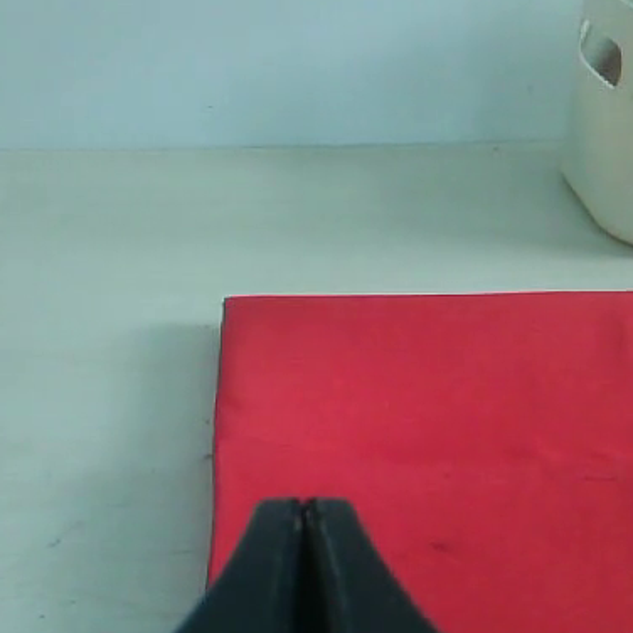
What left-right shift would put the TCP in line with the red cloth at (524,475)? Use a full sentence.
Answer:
Laterally, the red cloth at (524,475) lies away from the gripper tips by 95 mm to the right.
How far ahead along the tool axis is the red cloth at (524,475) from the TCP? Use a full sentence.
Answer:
The forward distance from the fingertips along the approach axis to the red cloth at (524,475) is 214 mm.
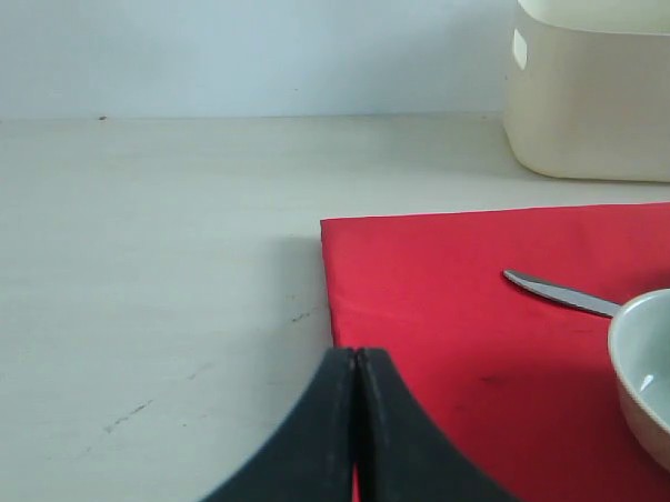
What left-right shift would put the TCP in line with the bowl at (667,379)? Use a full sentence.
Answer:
Laterally, the bowl at (667,379) lies away from the gripper tips by 174 mm to the right.
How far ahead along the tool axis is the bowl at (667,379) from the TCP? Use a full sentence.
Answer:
The forward distance from the fingertips along the approach axis to the bowl at (667,379) is 162 mm.
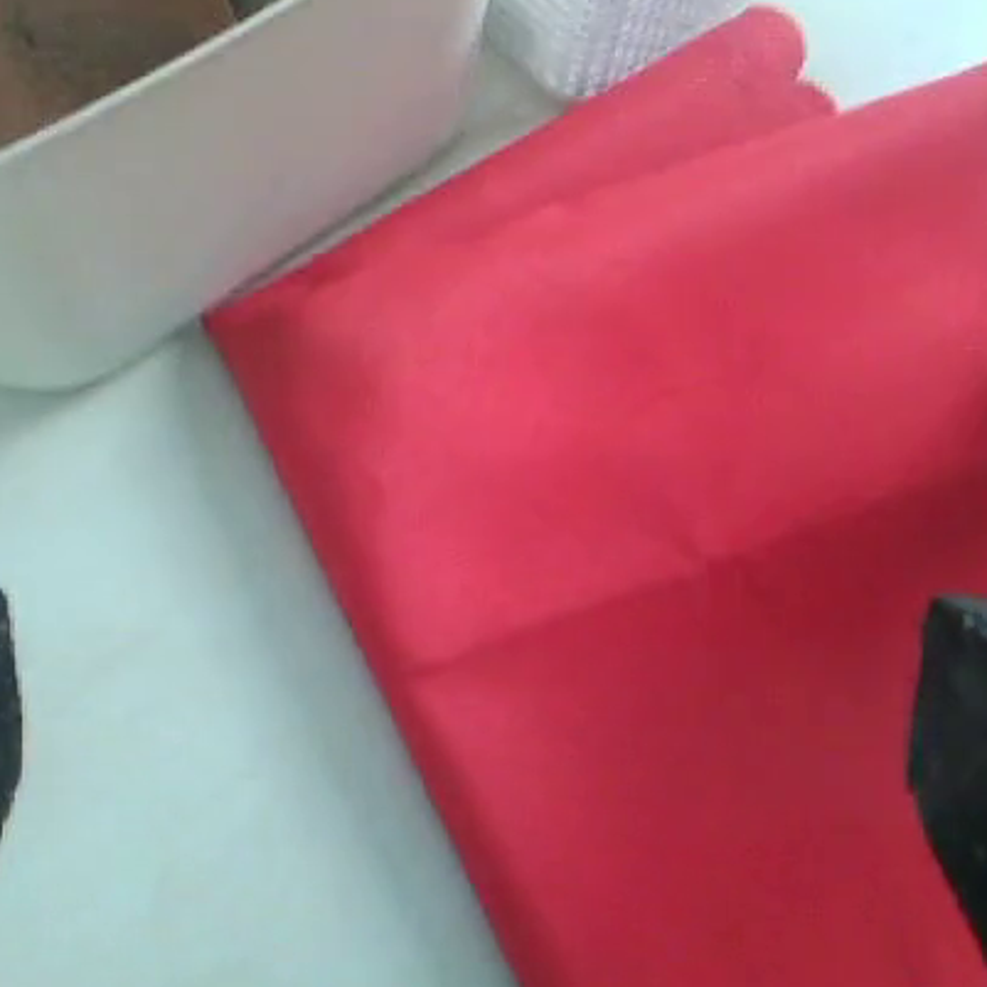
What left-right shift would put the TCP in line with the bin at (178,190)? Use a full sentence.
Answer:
Laterally, the bin at (178,190) lies away from the gripper tips by 86 mm to the left.
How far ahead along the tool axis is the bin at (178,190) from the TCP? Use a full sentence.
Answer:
The forward distance from the fingertips along the approach axis to the bin at (178,190) is 249 mm.
